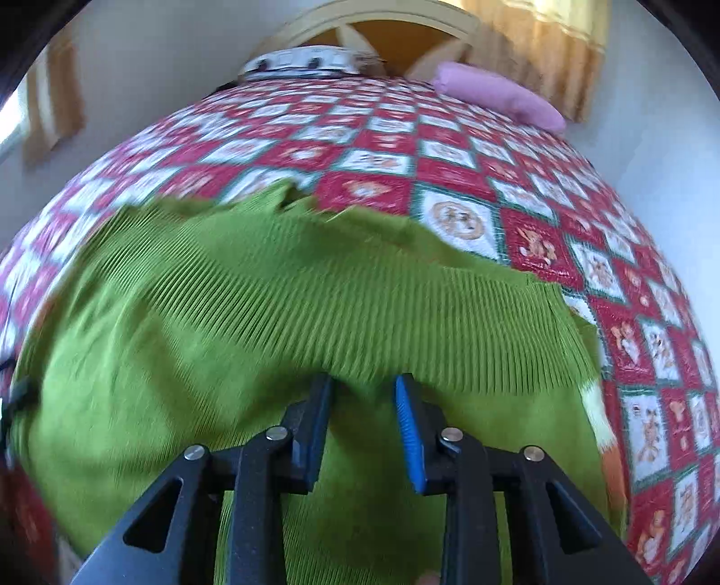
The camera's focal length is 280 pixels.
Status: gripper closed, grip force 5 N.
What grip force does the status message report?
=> The reported grip force is 5 N.
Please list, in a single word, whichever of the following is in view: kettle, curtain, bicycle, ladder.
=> Curtain
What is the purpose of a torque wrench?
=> Tightening fasteners to a set torque.
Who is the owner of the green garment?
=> The photo cannot tell.
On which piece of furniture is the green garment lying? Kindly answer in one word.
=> Bed
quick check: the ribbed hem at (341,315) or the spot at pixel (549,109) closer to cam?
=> The ribbed hem at (341,315), by the look of it.
